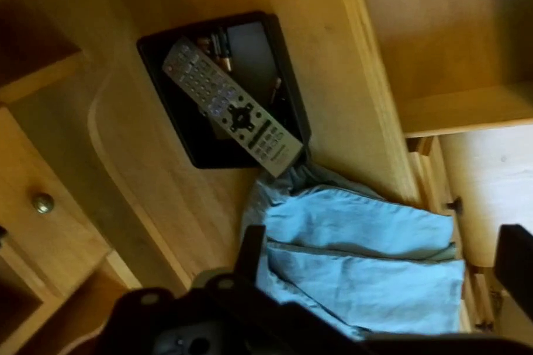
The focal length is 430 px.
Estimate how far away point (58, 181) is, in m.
0.482
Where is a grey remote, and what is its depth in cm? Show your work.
Location: (229, 108)
Endpoints: (168, 51), (292, 165)
Size in the image = √((292 - 168)² + (165 - 51)²) = 168 px
Real size ≈ 19.0 cm
Depth = focal length · real size / size in the image = 430 · 19.0 / 168 = 48.6 cm
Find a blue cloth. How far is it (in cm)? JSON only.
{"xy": [358, 279], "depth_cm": 58.9}
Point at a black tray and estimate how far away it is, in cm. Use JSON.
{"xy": [290, 76], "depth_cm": 46.5}
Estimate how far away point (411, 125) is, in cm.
53.3
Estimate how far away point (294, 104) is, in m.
0.455
